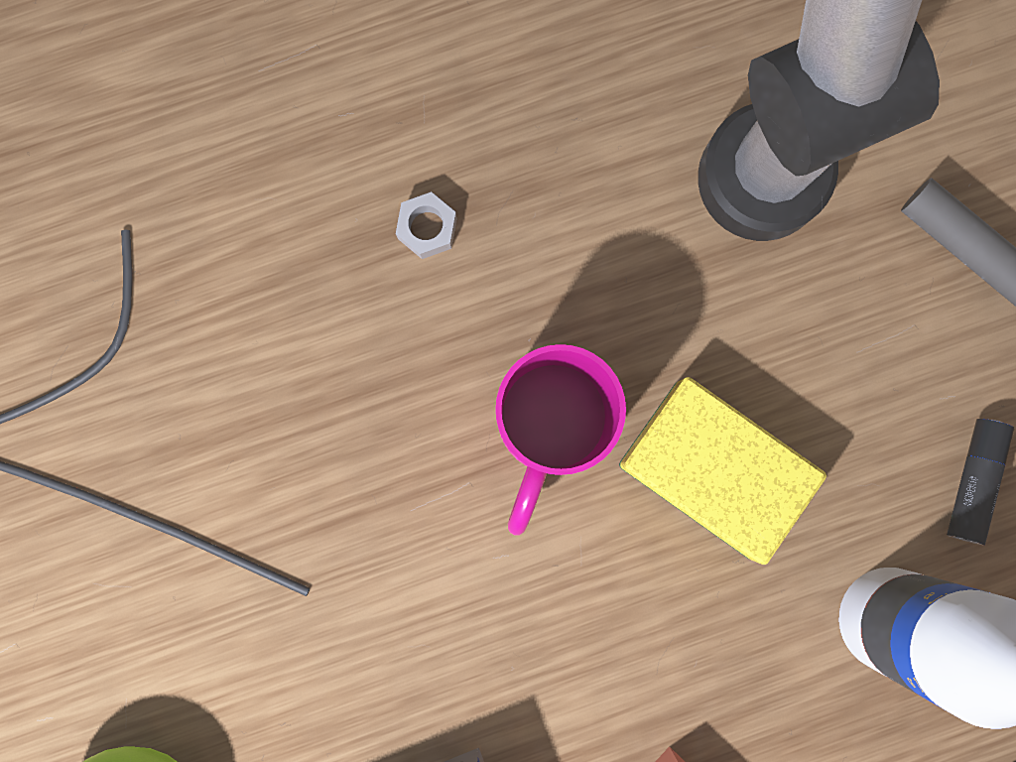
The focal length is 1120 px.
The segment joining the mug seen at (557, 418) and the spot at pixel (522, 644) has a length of 133 millimeters.
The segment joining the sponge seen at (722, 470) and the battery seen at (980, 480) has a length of 151 millimeters.
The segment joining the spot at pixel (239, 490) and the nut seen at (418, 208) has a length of 195 millimeters.
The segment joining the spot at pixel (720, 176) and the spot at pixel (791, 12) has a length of 126 millimeters.
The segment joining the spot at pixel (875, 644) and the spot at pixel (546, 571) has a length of 184 millimeters.
